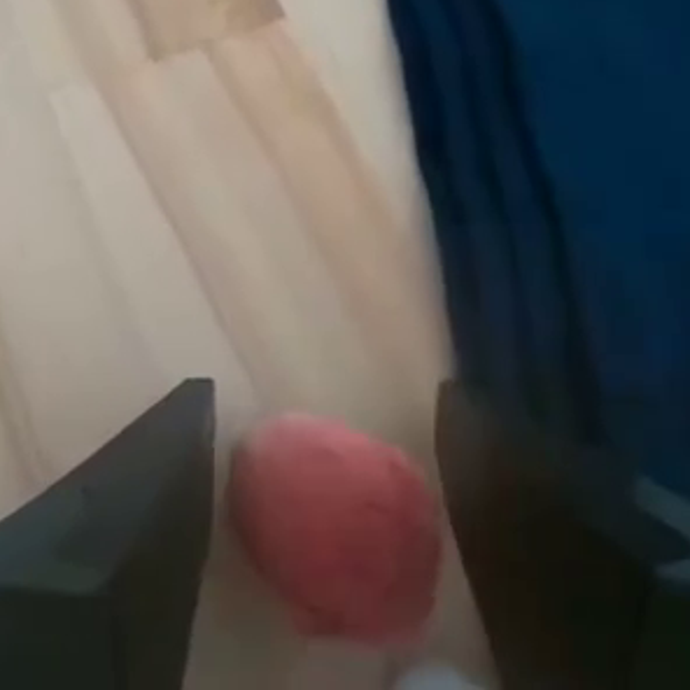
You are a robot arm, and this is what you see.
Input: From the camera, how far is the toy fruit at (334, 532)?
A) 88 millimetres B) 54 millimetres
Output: A
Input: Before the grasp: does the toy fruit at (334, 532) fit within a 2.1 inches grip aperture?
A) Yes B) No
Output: A
